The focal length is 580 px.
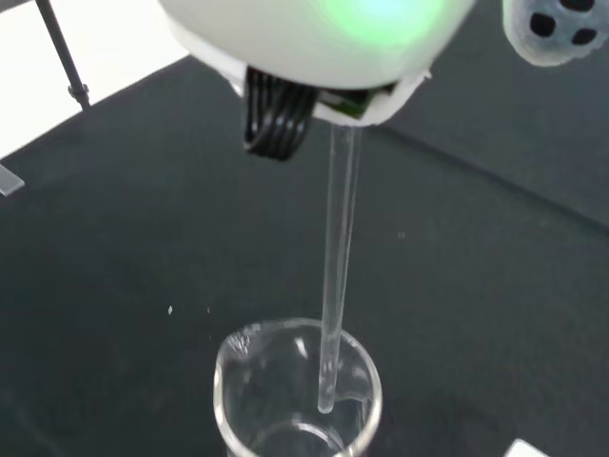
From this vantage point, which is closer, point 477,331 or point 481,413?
point 481,413

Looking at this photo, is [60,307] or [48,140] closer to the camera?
[60,307]

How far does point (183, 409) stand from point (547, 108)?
423 mm

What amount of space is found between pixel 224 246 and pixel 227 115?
0.16 m

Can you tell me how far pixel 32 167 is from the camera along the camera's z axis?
47.9 cm

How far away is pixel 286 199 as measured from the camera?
459 mm

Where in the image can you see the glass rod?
(335, 276)

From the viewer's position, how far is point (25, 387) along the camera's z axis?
1.140 feet

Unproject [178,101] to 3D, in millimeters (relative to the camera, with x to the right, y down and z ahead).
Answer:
(-120, -120, 544)

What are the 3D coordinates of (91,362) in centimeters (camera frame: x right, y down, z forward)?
(-13.2, 8.2, 36.0)

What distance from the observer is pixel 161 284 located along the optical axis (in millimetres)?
401

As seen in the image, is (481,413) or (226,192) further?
(226,192)

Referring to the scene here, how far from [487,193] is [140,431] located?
0.31 meters

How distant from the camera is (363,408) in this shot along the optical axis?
249 mm

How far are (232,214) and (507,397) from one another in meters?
0.23

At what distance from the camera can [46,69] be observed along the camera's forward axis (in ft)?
5.70

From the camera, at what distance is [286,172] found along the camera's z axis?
1.577ft

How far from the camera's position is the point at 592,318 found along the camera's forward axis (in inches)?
15.27
